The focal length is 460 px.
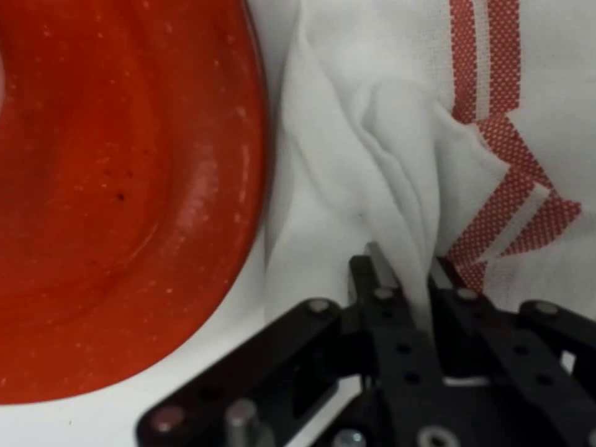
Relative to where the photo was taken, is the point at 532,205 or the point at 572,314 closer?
the point at 572,314

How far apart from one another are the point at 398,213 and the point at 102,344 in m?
0.151

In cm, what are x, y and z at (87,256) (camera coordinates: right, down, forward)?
(-9.1, 1.4, 20.2)

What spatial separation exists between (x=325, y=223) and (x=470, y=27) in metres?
0.082

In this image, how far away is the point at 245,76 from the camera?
0.523 feet

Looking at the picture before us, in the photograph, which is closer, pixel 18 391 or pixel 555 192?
pixel 555 192

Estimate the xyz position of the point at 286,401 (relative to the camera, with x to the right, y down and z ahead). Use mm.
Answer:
(-3, 40, 102)

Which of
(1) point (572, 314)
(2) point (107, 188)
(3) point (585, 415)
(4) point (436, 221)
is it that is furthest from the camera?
(2) point (107, 188)

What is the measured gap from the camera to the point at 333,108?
15.0cm

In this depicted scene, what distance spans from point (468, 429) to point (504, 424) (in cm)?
1.7

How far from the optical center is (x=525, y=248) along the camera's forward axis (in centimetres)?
16.4

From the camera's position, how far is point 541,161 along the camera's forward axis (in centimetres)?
15.7

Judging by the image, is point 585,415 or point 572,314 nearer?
point 585,415

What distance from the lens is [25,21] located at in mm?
158

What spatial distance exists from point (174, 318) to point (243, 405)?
125 millimetres

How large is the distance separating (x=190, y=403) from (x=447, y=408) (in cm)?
4.7

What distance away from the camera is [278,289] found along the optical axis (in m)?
0.172

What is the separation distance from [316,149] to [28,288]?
0.493ft

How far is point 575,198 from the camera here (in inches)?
6.22

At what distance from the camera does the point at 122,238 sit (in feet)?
0.648

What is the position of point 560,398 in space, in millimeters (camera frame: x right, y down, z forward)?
(49, 33, 83)

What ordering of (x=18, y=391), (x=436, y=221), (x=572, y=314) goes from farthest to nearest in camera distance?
(x=18, y=391)
(x=436, y=221)
(x=572, y=314)

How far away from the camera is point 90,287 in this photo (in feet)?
0.685
